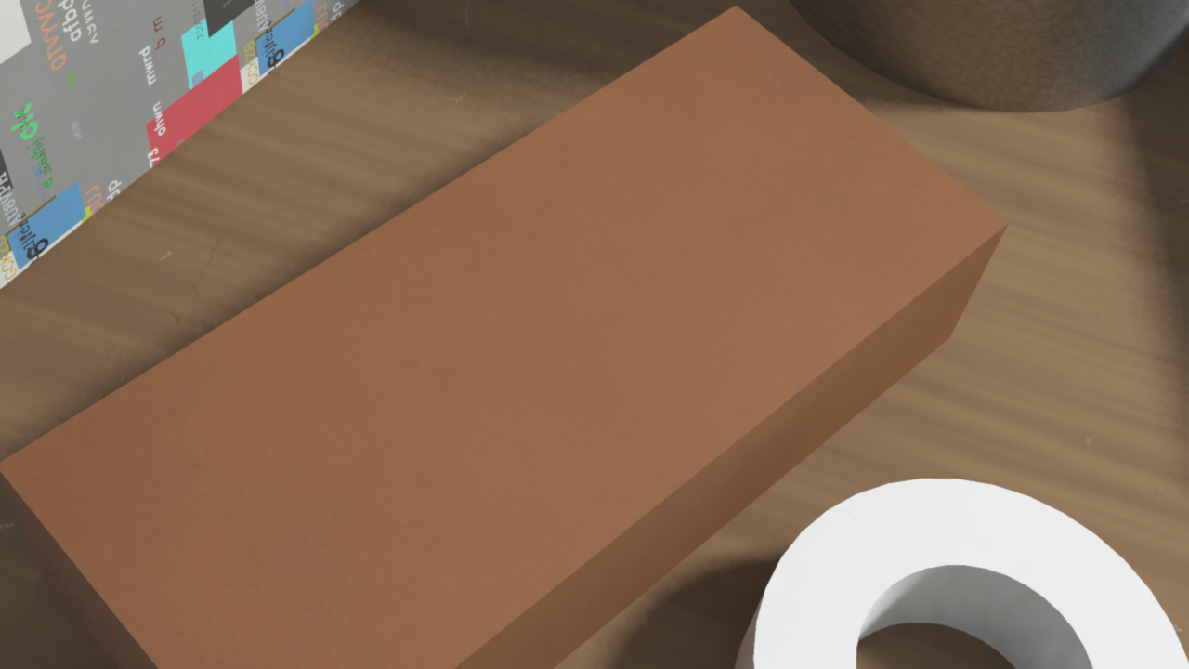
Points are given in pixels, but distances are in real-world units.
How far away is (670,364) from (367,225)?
7.0 centimetres

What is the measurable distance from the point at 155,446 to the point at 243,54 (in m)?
0.091

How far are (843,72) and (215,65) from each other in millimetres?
113

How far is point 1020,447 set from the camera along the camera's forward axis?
0.802ft

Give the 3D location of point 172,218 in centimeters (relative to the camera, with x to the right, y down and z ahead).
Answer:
(-6.9, -1.9, 25.3)

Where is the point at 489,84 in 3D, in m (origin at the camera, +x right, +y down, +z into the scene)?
(-0.019, -0.045, 0.277)

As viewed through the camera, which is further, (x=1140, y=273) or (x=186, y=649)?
(x=1140, y=273)

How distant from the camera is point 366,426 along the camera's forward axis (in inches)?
7.87

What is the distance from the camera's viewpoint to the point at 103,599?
183 mm

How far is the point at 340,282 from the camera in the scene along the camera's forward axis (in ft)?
0.696

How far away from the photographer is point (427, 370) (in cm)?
20.6

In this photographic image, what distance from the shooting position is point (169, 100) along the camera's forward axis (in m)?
0.252

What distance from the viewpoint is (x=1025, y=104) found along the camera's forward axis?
0.932 ft

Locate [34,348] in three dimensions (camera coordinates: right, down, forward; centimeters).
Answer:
(-8.6, 0.2, 23.7)

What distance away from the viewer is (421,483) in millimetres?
196

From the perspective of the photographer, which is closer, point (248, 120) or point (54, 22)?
point (54, 22)

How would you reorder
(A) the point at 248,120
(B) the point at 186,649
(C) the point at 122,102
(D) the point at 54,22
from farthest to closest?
(A) the point at 248,120 → (C) the point at 122,102 → (D) the point at 54,22 → (B) the point at 186,649

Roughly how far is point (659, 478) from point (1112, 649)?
6.5 cm

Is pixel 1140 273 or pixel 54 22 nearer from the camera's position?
pixel 54 22

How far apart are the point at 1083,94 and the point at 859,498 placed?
11.1 centimetres

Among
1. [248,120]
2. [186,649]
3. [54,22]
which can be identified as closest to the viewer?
[186,649]

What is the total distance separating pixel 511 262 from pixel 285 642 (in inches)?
2.48

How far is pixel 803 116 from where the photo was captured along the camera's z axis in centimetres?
23.8
